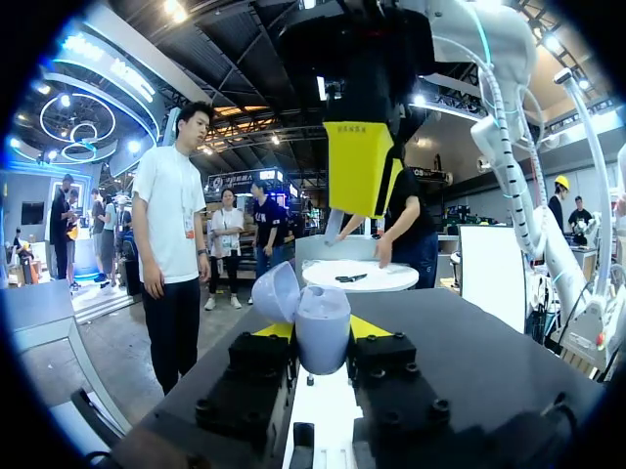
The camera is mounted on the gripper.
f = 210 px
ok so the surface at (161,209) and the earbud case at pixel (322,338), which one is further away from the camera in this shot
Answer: Looks like the surface at (161,209).
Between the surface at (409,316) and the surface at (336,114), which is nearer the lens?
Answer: Looks like the surface at (336,114).
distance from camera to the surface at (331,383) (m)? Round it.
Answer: The camera is 0.25 meters from the surface at (331,383).
